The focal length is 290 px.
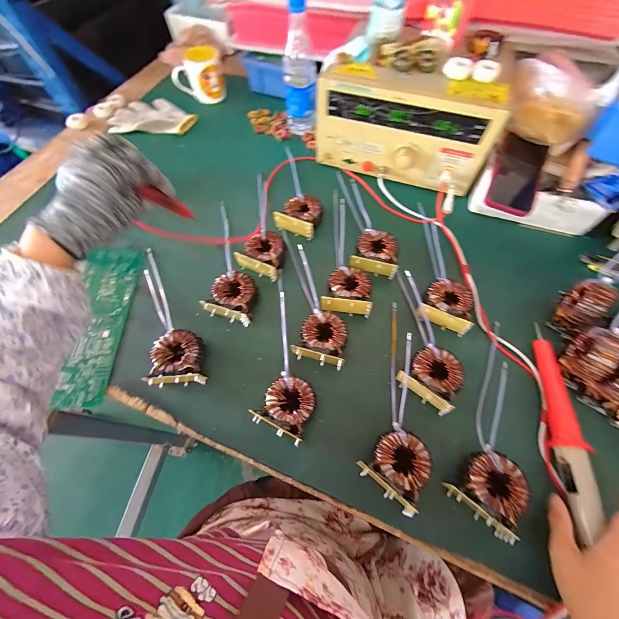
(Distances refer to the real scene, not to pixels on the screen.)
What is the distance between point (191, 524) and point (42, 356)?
1.036 ft

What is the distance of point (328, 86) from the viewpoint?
19.74 inches

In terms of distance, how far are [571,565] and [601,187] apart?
536mm

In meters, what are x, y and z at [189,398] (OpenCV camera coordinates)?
(-0.175, 0.130, 0.421)

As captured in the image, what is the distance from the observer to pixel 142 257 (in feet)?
1.737

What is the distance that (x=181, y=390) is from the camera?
1.385ft

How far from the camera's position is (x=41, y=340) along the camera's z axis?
0.908 feet

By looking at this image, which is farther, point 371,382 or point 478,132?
point 478,132

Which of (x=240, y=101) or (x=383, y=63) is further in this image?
(x=240, y=101)

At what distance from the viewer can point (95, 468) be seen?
3.607 ft

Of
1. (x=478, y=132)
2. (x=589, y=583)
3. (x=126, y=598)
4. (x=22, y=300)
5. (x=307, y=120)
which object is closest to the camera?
(x=126, y=598)

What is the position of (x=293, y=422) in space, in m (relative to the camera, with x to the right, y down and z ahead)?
(-0.021, 0.145, 0.368)

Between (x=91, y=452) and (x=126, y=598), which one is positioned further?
(x=91, y=452)

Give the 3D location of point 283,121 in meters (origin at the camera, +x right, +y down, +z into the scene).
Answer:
(-0.064, -0.454, 0.694)

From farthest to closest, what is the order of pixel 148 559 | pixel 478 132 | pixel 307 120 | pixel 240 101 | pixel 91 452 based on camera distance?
pixel 91 452 → pixel 240 101 → pixel 307 120 → pixel 478 132 → pixel 148 559

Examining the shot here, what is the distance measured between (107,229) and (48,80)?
0.801 metres

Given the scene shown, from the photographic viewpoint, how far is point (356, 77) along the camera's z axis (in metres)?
0.491

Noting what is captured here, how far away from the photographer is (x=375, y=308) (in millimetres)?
481

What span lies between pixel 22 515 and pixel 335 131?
663 mm

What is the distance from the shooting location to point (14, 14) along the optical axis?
61.1 centimetres

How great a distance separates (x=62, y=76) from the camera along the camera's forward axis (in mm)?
732

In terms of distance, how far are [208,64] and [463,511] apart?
3.308ft

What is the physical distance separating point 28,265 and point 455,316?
509 millimetres
